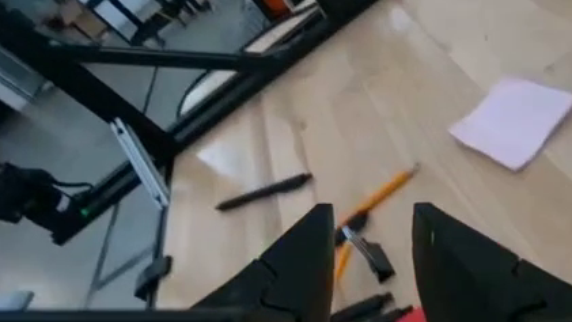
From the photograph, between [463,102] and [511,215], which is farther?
[463,102]

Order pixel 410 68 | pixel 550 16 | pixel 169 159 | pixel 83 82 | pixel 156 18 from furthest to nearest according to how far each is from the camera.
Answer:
pixel 156 18
pixel 169 159
pixel 83 82
pixel 410 68
pixel 550 16

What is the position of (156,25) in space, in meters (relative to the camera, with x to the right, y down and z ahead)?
(-1.331, -1.415, 4.648)

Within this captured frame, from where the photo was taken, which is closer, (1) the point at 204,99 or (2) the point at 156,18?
(1) the point at 204,99

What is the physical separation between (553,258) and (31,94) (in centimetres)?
602.1

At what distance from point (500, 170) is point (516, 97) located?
71 mm

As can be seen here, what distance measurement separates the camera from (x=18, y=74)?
520.7 cm

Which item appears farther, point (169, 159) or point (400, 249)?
point (169, 159)

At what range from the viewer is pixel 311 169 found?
0.47 m

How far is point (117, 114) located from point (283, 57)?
0.854ft

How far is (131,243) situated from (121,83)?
2.42 m

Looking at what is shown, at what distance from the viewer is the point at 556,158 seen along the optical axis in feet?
0.97

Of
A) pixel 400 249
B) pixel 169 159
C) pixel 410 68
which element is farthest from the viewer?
pixel 169 159

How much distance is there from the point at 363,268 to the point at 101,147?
3.36m

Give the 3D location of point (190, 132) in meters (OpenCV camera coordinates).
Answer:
(-0.148, -0.045, 0.708)

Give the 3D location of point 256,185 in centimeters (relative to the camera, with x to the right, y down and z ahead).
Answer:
(-3.4, 2.9, 52.4)

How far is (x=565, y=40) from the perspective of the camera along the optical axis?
348 millimetres

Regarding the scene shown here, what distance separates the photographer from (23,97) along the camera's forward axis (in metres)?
5.27

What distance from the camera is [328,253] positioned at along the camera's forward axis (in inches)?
3.41

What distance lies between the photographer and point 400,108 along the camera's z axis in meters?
0.44

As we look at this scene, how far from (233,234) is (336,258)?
0.524 ft

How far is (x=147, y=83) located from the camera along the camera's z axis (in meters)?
4.00

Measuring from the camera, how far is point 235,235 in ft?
1.62
